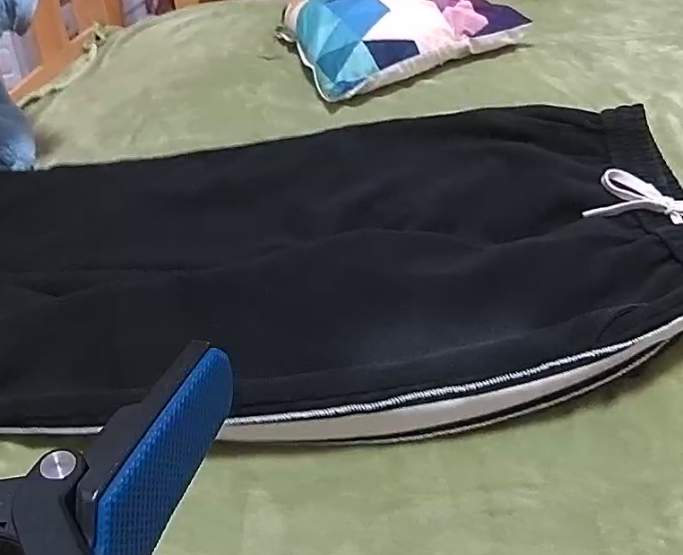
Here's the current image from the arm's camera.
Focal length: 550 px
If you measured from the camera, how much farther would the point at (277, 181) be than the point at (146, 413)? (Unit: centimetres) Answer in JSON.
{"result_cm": 48.8}

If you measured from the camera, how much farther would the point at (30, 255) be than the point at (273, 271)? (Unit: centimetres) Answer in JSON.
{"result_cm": 10.9}

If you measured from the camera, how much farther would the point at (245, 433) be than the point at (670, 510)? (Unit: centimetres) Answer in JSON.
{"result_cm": 7.9}

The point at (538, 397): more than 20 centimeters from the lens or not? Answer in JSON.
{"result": true}

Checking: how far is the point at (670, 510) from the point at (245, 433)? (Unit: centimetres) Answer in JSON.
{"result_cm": 27.5}

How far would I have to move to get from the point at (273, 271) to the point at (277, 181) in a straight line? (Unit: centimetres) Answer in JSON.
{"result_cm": 17.0}

